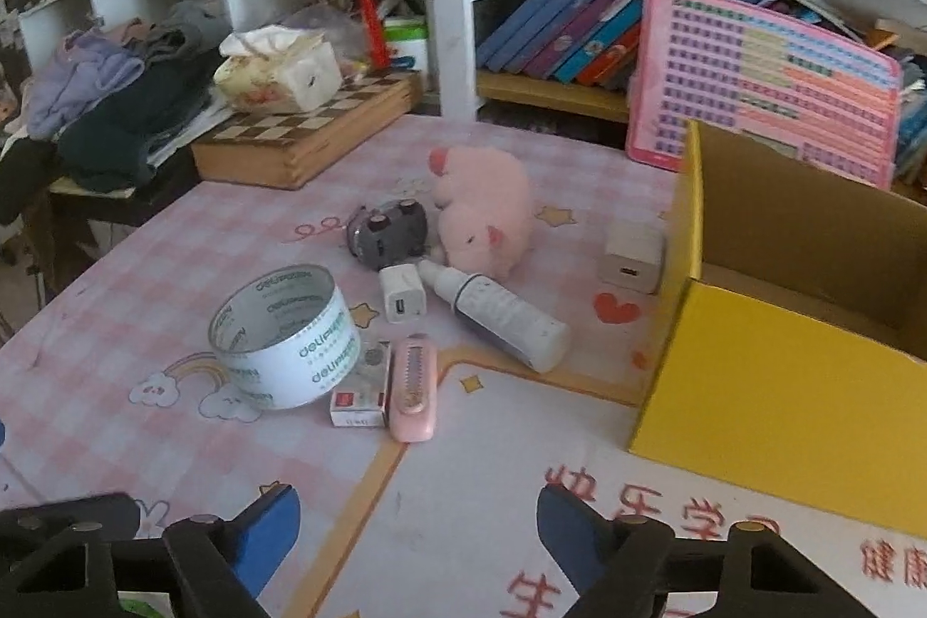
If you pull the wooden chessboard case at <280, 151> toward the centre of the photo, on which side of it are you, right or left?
right

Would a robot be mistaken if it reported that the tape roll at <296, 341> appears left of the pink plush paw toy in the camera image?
no

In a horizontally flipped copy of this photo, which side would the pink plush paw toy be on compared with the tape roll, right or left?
left

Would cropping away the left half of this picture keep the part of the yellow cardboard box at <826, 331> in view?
yes

